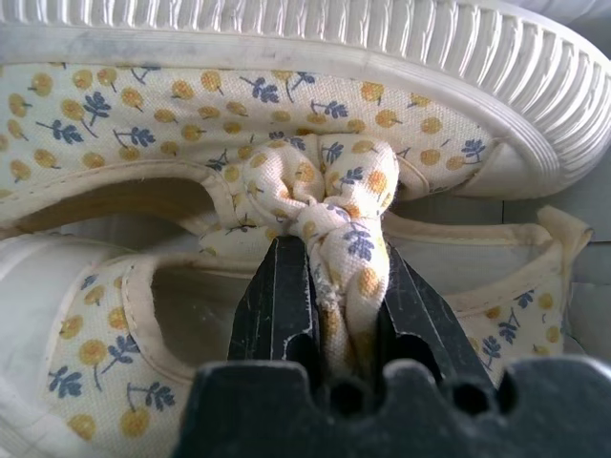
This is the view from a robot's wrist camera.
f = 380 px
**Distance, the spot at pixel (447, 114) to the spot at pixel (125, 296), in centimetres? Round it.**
~9 cm

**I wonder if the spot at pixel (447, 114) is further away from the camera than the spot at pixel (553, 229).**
Nope

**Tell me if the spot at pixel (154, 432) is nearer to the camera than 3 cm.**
Nope

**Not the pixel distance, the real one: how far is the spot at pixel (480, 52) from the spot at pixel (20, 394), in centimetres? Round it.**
~13 cm

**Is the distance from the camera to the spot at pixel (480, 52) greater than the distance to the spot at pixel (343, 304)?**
Yep

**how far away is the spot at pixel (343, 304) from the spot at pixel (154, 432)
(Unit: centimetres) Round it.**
~5 cm

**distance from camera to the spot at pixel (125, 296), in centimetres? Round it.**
~9 cm

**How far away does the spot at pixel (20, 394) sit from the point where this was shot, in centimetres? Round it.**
~8 cm

